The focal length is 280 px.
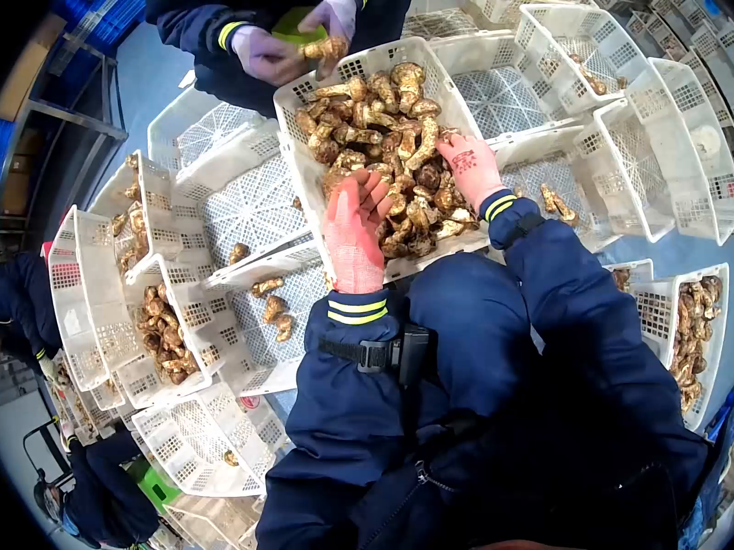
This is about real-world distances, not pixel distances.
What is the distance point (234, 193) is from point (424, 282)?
0.753 m

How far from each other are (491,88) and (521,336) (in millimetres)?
824

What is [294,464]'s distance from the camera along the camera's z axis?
26.4cm

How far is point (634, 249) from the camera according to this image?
68.1 cm

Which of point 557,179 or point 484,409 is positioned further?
point 557,179

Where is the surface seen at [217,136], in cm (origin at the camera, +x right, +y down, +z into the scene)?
(-56.6, -51.2, 85.2)

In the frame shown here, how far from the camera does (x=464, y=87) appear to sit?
720 mm

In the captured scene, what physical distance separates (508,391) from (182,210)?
1.048 metres

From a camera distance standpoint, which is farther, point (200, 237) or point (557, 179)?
point (200, 237)

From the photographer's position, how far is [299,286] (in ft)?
2.790

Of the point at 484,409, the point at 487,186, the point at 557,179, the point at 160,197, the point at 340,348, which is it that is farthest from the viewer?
the point at 557,179

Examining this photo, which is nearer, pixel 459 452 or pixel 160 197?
pixel 459 452

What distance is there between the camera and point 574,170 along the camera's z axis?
2.270 feet

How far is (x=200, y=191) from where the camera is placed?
83.4 cm

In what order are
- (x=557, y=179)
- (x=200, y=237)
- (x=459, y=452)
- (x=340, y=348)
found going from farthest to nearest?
(x=200, y=237) > (x=557, y=179) > (x=340, y=348) > (x=459, y=452)

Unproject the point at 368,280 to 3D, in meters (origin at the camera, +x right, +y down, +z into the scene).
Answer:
(0.002, 0.006, 0.307)

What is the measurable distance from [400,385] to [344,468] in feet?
0.402

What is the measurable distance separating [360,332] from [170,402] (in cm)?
67.7

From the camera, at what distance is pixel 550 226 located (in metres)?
0.311

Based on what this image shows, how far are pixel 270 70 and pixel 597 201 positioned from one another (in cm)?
98.2

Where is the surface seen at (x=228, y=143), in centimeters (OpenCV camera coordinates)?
(-41.4, -38.4, 69.5)

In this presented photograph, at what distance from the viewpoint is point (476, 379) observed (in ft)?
1.097

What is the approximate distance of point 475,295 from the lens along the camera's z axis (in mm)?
334
